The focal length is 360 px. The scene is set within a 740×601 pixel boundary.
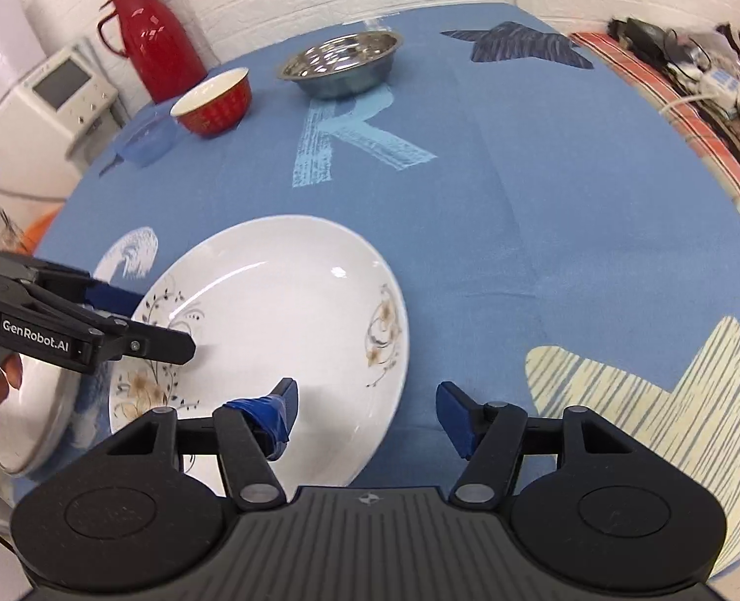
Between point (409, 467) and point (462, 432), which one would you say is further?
point (409, 467)

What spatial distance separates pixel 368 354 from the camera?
0.16 metres

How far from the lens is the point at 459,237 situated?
21.5 cm

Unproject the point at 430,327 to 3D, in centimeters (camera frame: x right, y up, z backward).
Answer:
(3.2, -1.4, -18.8)

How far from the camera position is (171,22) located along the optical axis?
501mm

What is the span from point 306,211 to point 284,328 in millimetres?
113

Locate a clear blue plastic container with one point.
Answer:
(147, 137)

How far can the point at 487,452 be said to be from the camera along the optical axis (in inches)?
2.75

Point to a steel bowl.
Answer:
(342, 64)

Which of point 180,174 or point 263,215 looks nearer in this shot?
point 263,215

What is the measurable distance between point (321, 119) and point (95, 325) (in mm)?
295

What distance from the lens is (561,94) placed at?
283 mm

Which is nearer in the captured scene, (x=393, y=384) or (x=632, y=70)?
(x=393, y=384)

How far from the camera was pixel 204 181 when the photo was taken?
1.097 feet

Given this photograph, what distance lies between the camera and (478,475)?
0.203 feet

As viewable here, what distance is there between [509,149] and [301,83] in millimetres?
226

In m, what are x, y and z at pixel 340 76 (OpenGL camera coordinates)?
(-0.030, 0.220, -0.313)

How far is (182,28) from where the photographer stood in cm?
52.9

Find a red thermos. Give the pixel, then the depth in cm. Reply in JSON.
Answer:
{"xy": [149, 41], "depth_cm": 49.8}

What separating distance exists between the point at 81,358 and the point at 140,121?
0.70 metres
